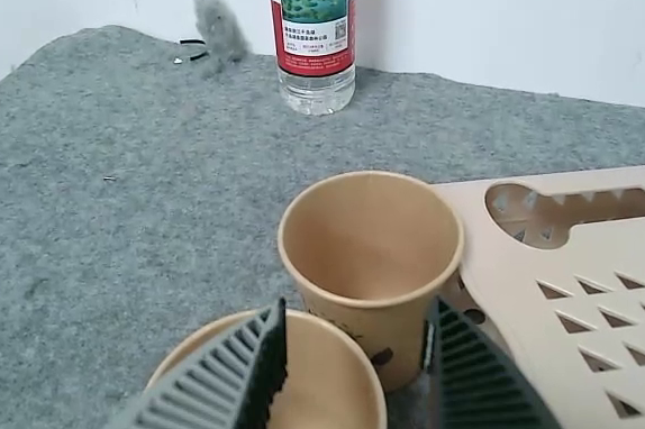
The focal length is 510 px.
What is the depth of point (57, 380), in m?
0.23
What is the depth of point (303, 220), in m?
0.20
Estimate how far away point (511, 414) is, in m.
0.09
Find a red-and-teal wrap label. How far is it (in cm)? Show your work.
Location: (314, 7)
Opposite edges: (273, 16), (353, 16)
Span in the image = 353 - 273 = 80 px
True span ~ 5.4 cm
Distance from the camera = focal length * true span / span in the image = 510 * 5.4 / 80 = 34.4 cm
